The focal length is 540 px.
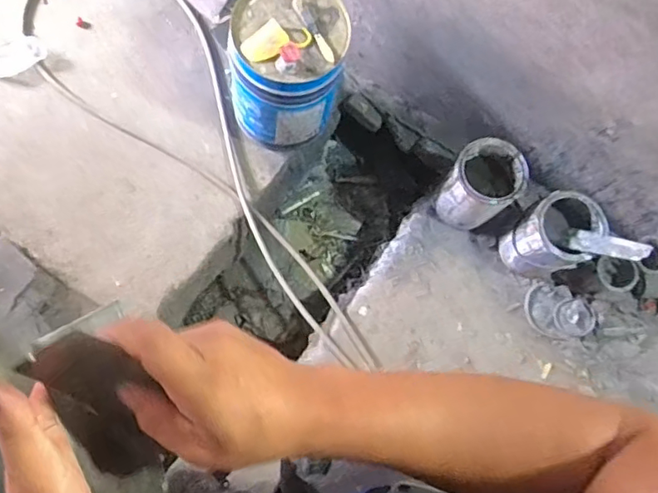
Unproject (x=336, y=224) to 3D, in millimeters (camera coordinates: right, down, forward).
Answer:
(20, -67, 1729)

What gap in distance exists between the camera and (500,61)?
4.262 ft

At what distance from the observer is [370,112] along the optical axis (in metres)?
1.68

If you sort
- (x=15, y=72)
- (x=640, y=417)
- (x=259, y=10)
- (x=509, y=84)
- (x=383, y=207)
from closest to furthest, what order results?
1. (x=640, y=417)
2. (x=259, y=10)
3. (x=509, y=84)
4. (x=15, y=72)
5. (x=383, y=207)

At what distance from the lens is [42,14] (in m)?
1.54

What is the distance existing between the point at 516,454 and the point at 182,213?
123.1cm

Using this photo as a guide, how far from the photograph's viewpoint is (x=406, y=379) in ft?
1.09

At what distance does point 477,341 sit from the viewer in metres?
1.43

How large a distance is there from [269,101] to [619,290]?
3.370ft

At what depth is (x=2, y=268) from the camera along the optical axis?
1332 mm

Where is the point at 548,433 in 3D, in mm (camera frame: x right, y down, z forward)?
(131, 113, 331)

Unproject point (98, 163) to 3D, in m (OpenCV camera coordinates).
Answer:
(-0.634, -0.228, 1.432)

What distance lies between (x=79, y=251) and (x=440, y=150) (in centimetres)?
104.0

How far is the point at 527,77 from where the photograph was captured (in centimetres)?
130.3

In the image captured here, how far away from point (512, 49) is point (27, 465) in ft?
4.16

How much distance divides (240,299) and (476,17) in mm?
975

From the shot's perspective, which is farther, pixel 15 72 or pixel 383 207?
pixel 383 207

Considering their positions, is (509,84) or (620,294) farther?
(620,294)

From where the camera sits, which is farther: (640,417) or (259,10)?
(259,10)

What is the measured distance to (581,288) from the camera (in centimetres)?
149.3

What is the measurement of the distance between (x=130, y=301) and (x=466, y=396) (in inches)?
45.77

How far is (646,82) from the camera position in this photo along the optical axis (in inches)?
45.16

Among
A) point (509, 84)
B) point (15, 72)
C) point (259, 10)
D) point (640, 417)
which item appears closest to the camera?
point (640, 417)
